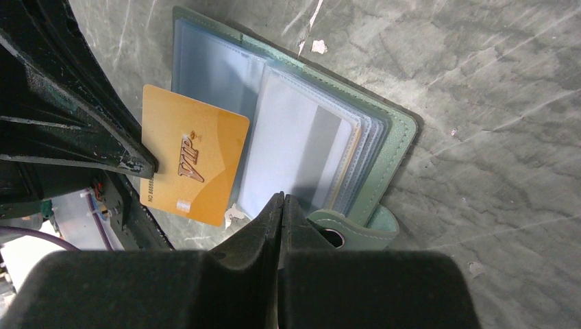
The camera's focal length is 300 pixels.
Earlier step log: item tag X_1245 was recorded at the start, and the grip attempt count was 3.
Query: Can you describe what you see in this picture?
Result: A black gripper holds an orange card next to an open green card holder with clear sleeves, lying on a worn grey surface.
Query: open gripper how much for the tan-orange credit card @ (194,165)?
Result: 2in
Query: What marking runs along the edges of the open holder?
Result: A line of stitching
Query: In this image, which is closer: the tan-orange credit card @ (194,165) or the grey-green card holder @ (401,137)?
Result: the grey-green card holder
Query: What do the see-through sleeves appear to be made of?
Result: Clear plastic
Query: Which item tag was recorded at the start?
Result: X_1245
